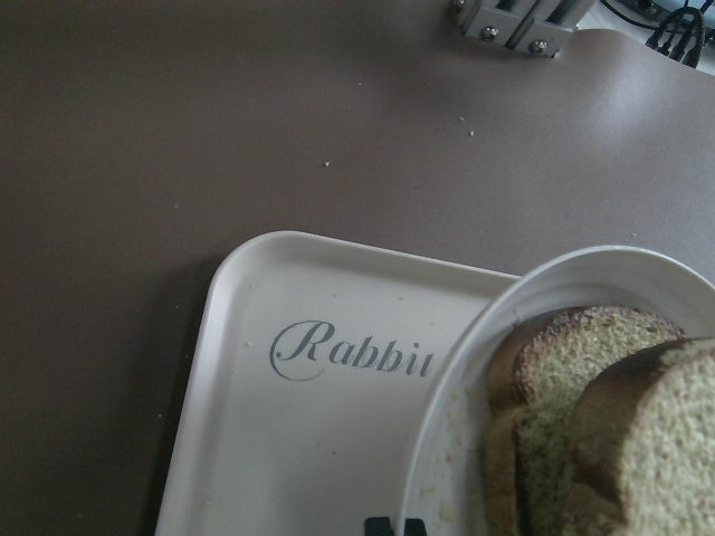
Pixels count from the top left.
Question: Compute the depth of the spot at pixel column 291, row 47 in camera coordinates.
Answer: 27.8 cm

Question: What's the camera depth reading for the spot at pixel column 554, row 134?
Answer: 30.8 cm

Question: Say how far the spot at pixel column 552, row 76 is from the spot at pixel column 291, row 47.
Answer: 16.3 cm

